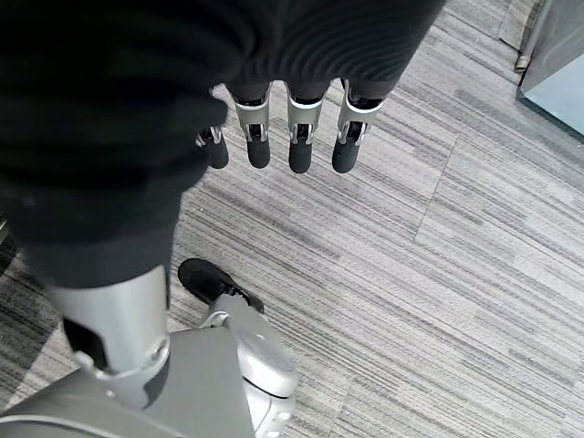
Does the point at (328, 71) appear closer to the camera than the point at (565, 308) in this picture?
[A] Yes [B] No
A
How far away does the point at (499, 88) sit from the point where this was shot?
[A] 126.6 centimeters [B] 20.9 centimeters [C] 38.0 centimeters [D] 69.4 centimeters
D
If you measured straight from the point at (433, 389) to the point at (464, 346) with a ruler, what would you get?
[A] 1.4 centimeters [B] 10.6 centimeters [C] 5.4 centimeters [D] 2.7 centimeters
B
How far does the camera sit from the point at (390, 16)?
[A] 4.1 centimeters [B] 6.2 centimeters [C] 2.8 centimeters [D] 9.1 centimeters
B
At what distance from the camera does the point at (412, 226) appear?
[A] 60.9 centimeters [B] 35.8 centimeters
A
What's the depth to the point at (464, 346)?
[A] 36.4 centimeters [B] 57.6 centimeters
B
